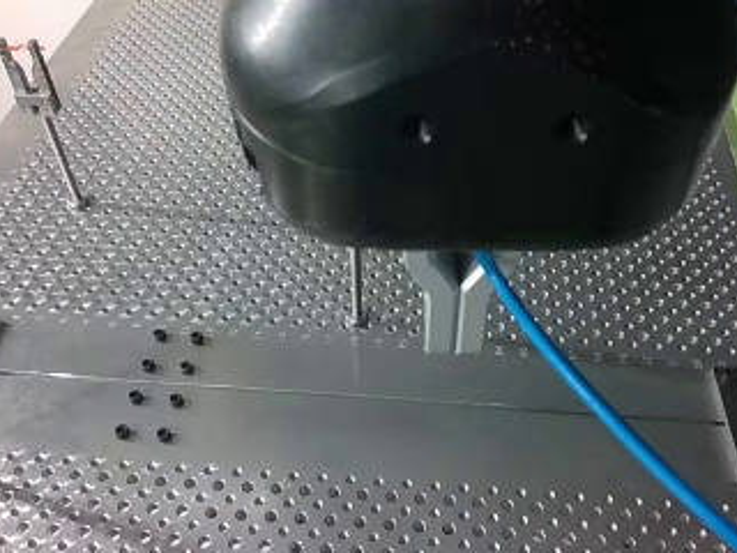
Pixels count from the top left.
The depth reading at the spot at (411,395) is 539 millimeters.
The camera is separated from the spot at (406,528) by 466 millimeters.
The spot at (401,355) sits 566 millimeters from the camera.
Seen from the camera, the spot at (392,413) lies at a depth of 528 millimeters.
